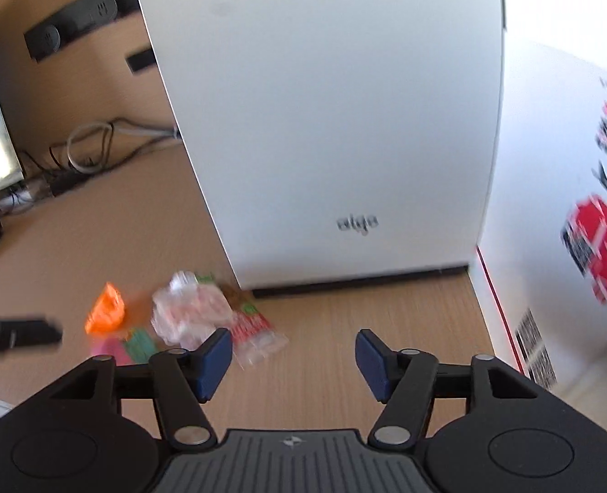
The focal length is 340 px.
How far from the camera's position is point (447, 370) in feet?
0.279

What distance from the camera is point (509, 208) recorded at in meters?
0.200

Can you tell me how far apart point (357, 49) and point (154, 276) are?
0.959 feet

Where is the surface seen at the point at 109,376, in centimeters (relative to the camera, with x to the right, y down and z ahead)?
(-4.8, 3.2, 7.1)

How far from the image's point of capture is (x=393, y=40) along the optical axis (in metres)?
0.178

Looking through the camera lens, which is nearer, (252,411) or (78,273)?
(252,411)

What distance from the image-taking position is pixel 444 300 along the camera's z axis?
267mm

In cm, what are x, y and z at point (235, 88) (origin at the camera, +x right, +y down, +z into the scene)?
(-4.3, -10.2, 20.3)

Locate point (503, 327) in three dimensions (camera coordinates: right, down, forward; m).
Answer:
(0.138, 0.055, 0.204)

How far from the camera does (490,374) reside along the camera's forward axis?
0.078 metres

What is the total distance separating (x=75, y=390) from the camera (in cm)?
6.6

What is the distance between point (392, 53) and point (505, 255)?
0.150 metres

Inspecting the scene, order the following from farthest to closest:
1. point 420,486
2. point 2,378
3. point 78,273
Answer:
point 78,273, point 2,378, point 420,486

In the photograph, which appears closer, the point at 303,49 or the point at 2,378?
the point at 303,49

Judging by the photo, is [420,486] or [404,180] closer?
[420,486]

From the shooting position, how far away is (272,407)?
0.217m

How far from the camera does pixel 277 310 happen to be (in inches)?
11.14

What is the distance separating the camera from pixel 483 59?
0.174 metres

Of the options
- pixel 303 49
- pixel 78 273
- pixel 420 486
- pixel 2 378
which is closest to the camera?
pixel 420 486

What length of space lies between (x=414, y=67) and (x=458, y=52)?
0.032m

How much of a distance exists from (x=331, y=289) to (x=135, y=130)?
581 mm

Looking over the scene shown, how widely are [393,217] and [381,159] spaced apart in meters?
0.051

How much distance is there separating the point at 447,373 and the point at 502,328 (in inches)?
6.22
